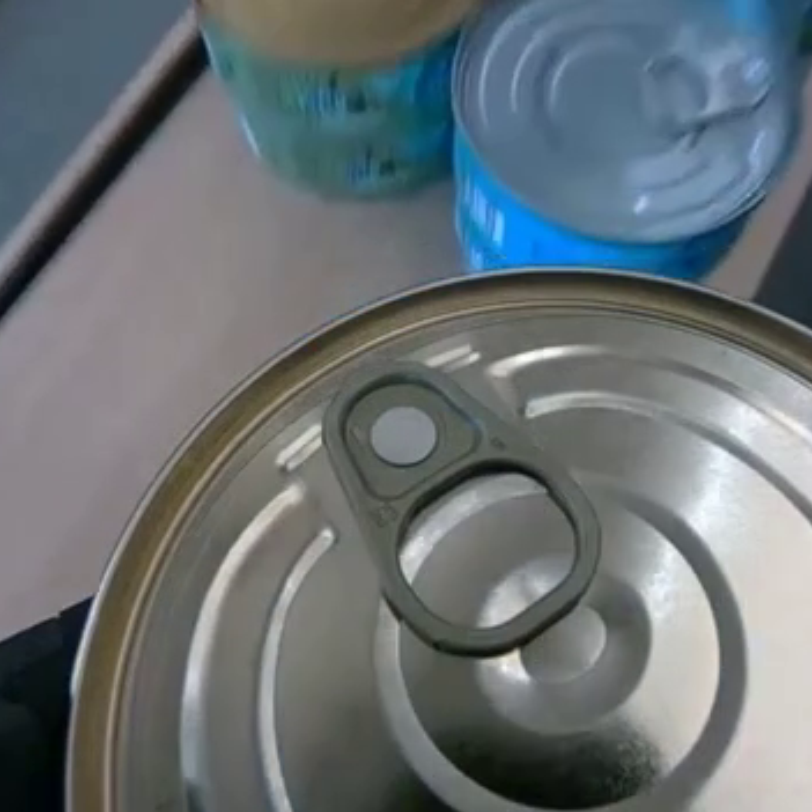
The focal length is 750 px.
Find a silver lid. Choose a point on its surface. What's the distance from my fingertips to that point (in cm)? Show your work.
Where the fingertips would meet: pixel (545, 555), depth ≈ 11.0 cm
Silver lid: pixel (625, 112), depth ≈ 18.0 cm
Forward = object depth - fingertip depth = 18.0 - 11.0 = 7.0 cm
Right of the fingertips ≈ 2.6 cm
Down from the fingertips ≈ -9.5 cm
Total distance = √(forward² + right² + down²) = √(7.0² + 2.6² + (-9.5)²) = 12.1 cm
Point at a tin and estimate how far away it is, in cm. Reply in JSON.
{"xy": [348, 126], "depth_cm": 20.1}
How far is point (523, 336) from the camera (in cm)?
8.8
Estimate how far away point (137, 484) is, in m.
0.21
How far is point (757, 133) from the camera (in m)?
0.18
